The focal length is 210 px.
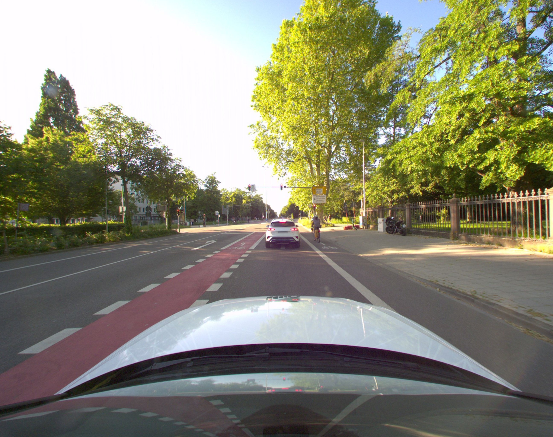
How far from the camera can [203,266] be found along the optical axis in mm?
6690

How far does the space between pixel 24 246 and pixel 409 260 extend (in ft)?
60.8

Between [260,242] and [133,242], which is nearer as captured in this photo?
[260,242]

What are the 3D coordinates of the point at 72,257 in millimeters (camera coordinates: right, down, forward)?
(-9573, 1833, 9502)

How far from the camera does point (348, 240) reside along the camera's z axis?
13242 mm

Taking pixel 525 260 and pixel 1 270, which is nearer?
pixel 525 260

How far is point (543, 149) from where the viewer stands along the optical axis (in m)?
6.96

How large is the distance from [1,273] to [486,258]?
50.9ft

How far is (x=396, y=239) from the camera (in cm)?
1155

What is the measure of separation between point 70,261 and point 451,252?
1485cm

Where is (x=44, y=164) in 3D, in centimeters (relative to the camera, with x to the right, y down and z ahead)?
(-2237, -492, 1958)

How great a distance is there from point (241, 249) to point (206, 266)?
11.7 ft

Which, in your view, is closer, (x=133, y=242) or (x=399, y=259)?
(x=399, y=259)

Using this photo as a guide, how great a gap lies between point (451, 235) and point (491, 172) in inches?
122

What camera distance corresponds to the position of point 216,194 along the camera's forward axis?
69449 mm

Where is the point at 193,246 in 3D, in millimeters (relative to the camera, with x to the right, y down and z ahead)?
(-4841, 1621, 11568)

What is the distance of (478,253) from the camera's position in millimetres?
7030

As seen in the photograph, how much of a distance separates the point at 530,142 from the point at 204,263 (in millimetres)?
12436

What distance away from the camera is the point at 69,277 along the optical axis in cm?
570

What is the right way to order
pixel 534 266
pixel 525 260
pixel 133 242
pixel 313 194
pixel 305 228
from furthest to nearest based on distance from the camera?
pixel 305 228 → pixel 313 194 → pixel 133 242 → pixel 525 260 → pixel 534 266

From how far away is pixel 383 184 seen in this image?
19959 millimetres

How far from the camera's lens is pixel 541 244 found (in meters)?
6.68

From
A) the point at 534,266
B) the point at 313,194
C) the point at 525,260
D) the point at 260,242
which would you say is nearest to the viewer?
the point at 534,266
